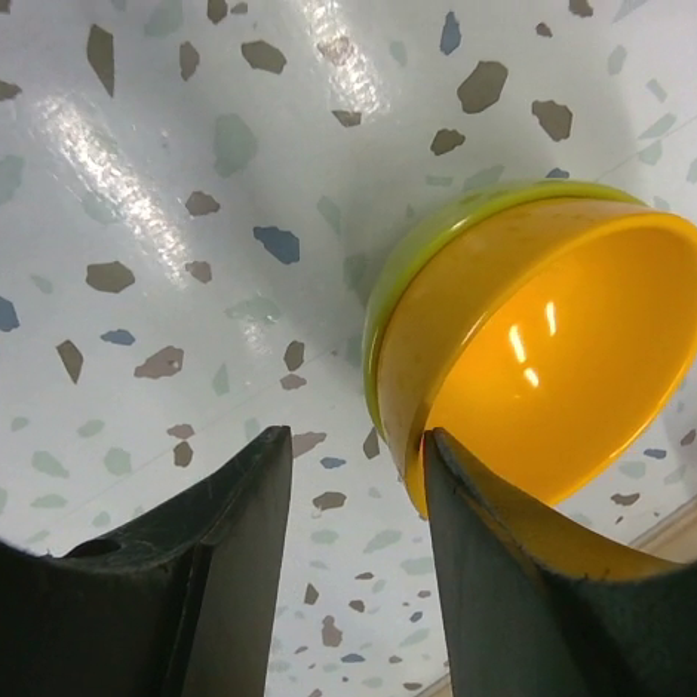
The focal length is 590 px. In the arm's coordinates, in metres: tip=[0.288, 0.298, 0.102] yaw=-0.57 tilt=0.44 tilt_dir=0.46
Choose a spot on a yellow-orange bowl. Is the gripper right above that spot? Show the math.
Yellow-orange bowl: at (537, 325)
Where the gripper would land: (302, 302)
Offset right in the picture: about 0.089 m
Offset up in the picture: about -0.009 m
Picture right, in the arm's axes = (cos(yaw), sin(yaw)) = (cos(-0.57), sin(-0.57)) = (0.842, -0.540)
Picture up, in the arm's axes = (-sin(yaw), cos(yaw)) = (0.540, 0.842)
Move = offset right * picture right + offset up * picture up = 0.089 * (0.842, -0.540) + (-0.009) * (0.540, 0.842) = (0.070, -0.056) m
Target = tip + move = (0.288, 0.298) + (0.070, -0.056) = (0.358, 0.242) m
Distance to move = sqrt(0.070^2 + (-0.056)^2) = 0.090 m
Lined up (within 0.02 m)? 0.090 >= 0.02, so no
